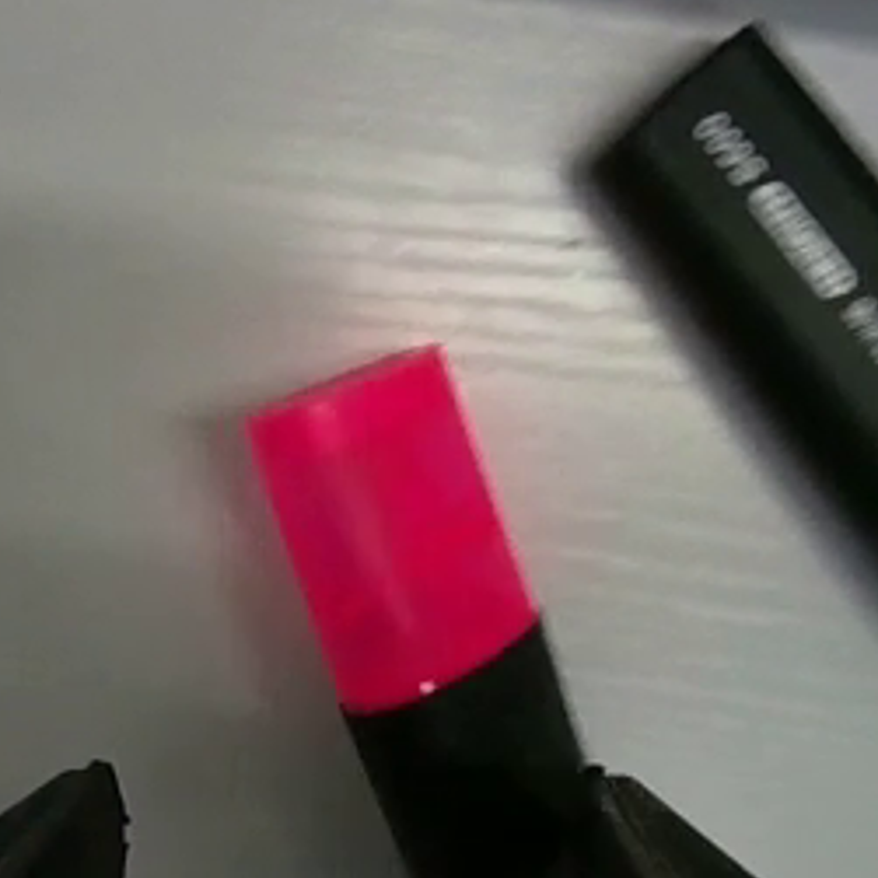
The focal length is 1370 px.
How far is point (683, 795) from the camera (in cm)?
16.8
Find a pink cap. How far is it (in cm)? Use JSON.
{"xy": [372, 473], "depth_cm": 13.7}
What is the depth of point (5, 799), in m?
0.155
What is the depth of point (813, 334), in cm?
14.5
